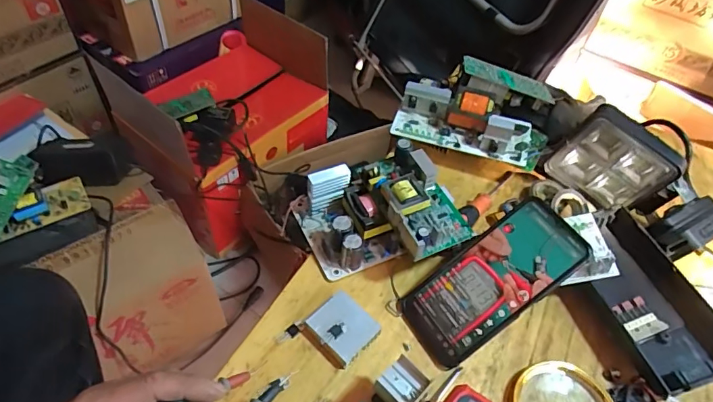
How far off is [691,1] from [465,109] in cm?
83.7

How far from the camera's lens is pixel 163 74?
1013 mm

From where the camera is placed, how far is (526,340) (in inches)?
17.54

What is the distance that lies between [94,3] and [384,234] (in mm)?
816

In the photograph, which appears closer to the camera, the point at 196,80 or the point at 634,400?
the point at 634,400

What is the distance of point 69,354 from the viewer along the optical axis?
57.1 cm

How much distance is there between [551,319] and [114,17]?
0.958 m

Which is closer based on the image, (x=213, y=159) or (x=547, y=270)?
(x=547, y=270)

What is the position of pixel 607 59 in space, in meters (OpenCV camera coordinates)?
(0.646, -0.365, 1.200)

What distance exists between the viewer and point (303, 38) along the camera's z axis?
1019mm

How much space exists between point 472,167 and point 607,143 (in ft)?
0.500

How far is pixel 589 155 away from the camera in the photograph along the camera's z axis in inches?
21.06

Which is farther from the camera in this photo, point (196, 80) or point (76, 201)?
point (196, 80)

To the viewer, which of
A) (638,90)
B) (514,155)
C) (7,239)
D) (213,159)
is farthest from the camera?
(638,90)

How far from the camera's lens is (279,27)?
1.049 metres

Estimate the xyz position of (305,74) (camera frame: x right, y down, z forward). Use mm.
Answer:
(-121, -296, 1099)

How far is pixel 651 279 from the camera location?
0.473 meters

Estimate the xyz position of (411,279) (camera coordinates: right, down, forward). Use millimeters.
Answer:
(56, 80, 480)

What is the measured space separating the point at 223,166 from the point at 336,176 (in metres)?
0.510

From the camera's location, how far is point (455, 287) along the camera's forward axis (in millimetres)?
438

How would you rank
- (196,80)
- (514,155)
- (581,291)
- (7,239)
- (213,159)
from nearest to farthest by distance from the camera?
(581,291)
(514,155)
(7,239)
(213,159)
(196,80)

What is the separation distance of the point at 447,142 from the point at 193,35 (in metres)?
0.750

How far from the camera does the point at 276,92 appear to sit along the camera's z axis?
108.6 centimetres
